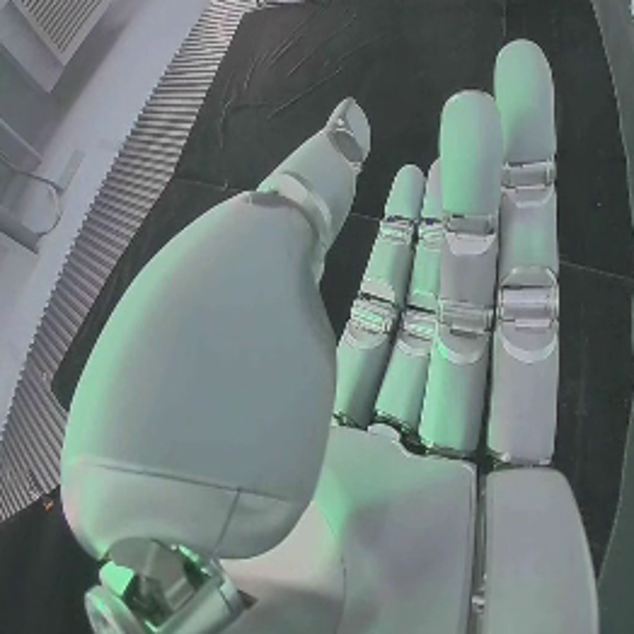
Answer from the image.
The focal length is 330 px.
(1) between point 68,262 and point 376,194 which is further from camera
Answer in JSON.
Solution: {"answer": "point 68,262"}
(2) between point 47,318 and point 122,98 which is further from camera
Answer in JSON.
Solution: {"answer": "point 122,98"}
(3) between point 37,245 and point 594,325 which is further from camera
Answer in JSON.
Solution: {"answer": "point 37,245"}
